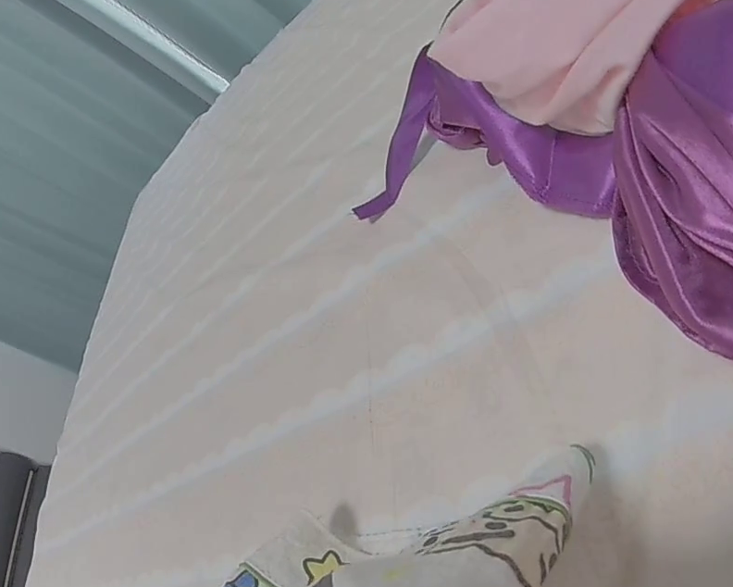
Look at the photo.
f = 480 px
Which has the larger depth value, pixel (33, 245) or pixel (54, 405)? Pixel (54, 405).
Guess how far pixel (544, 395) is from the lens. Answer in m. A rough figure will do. About 0.2 meters.
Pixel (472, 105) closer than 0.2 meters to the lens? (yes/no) No.
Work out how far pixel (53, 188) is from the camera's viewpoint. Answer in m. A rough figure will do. About 1.5 meters.
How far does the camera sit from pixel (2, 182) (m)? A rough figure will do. About 1.4 meters.
